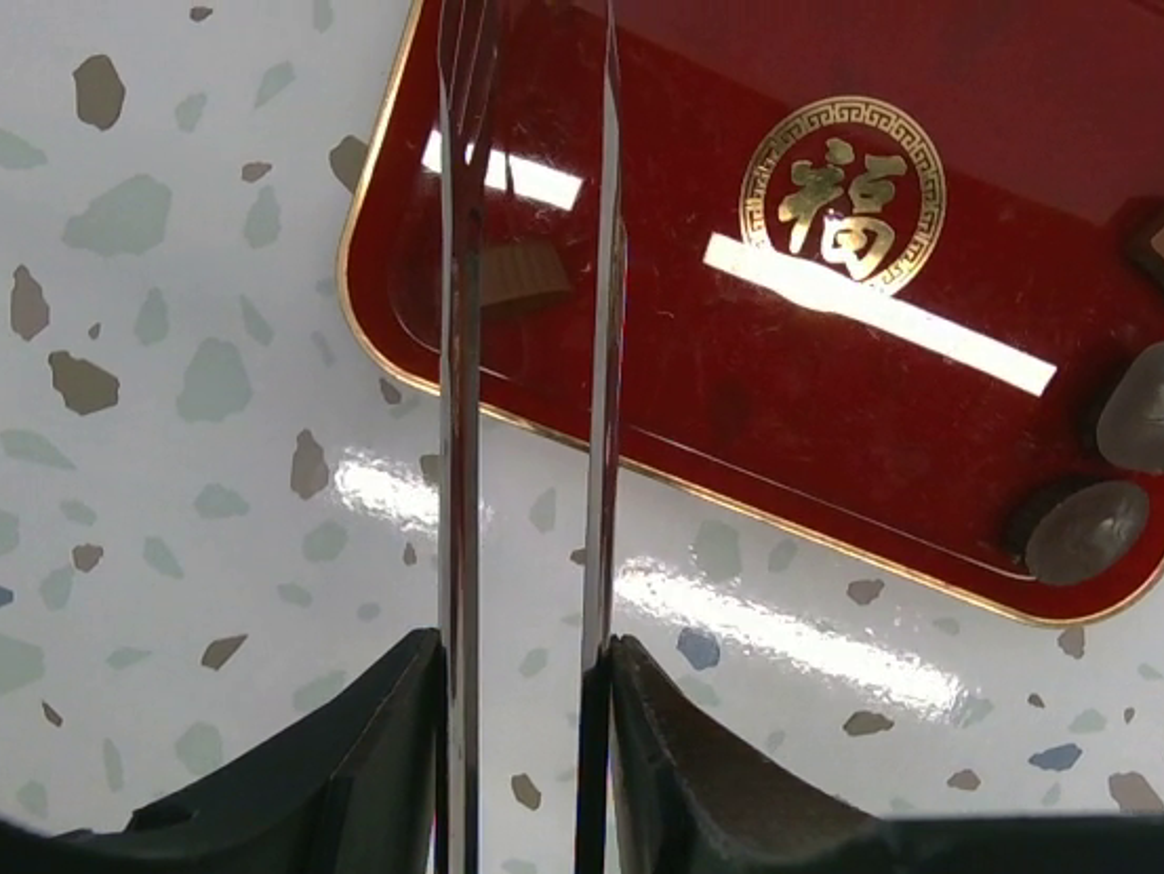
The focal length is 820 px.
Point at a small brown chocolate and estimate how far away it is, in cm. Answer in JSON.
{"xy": [514, 279], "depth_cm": 20.8}
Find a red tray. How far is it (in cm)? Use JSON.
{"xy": [725, 401], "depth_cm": 23.5}
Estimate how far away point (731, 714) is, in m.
0.260
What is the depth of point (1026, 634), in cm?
25.0
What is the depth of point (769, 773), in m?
0.086
